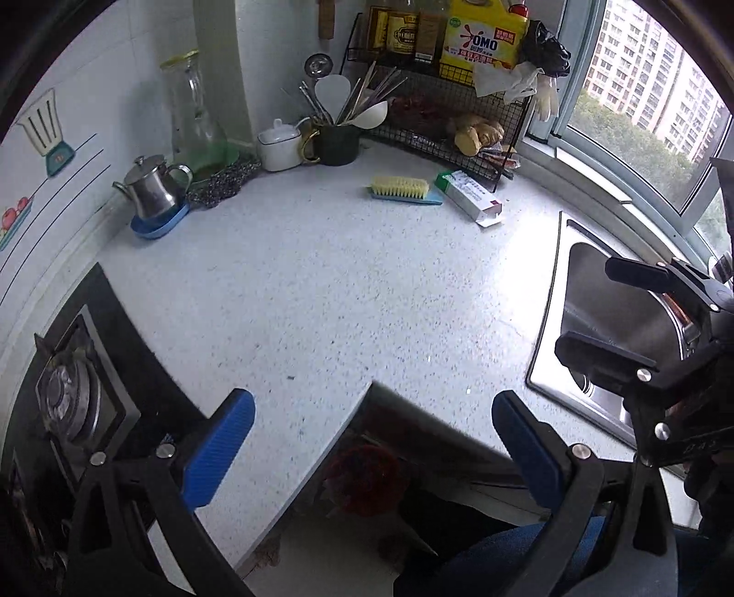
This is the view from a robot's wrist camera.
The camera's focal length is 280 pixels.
Operator: Say the depth of the surface at <374, 444>. Round it.
Robot: About 0.75 m
Operator: So how far away from us is the surface at <536, 173> in this picture? Round it.
Robot: About 0.47 m
Operator: Checking: how far is the surface at <351, 548> from my camera right now? Round it.
Robot: About 0.71 m
Operator: How far is the surface at <429, 396> from me, looking through this camera? Round it.
Robot: About 0.26 m
Operator: Is distance camera to the surface at <413, 228> smaller than 0.7 m? Yes or no?
Robot: Yes
Operator: How far away does the surface at <247, 337> sit from the point where this was shot? Round it.
Robot: About 0.28 m
Operator: I want to know how far the surface at <408, 358> is from the camera. Round it.
Robot: About 0.28 m
